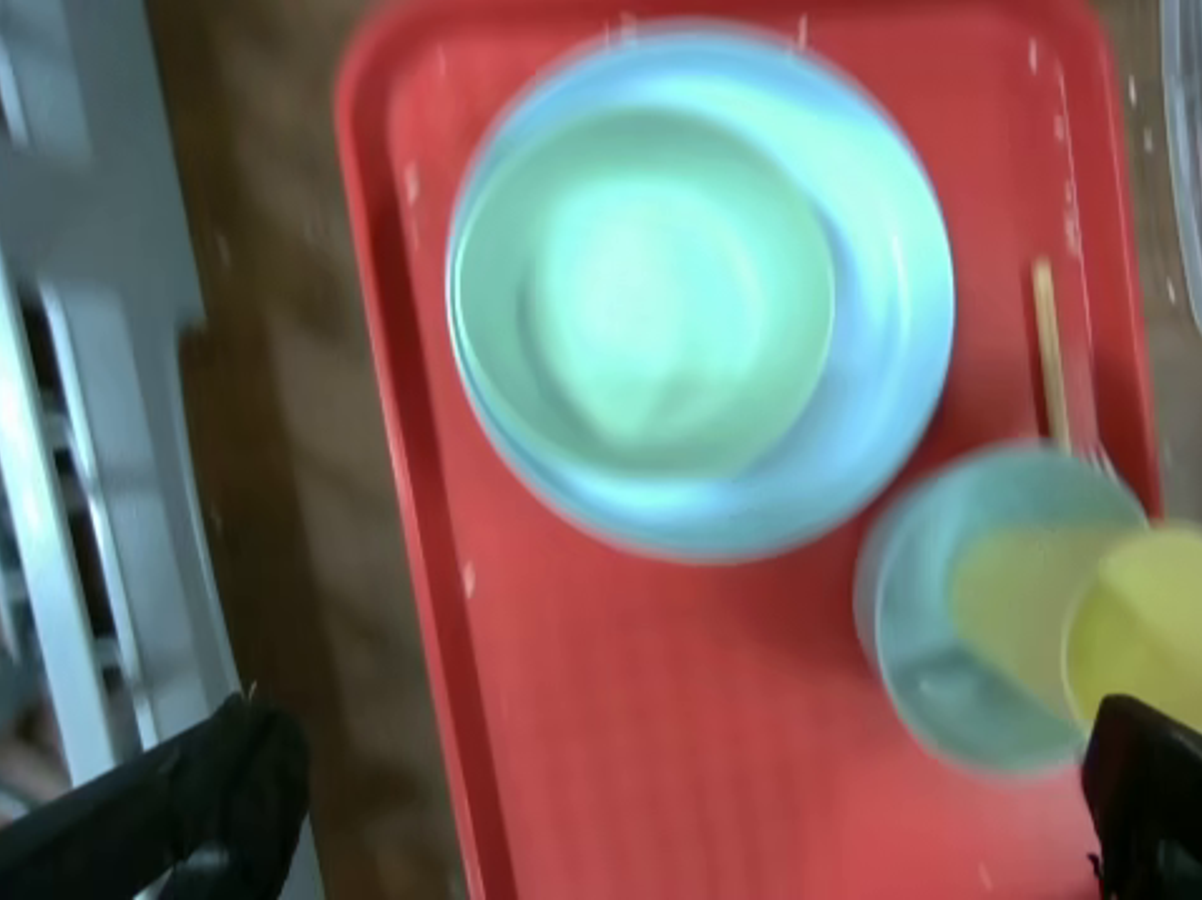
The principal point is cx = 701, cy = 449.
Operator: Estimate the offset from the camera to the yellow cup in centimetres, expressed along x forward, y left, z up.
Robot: (25.9, -12.9, -5.2)
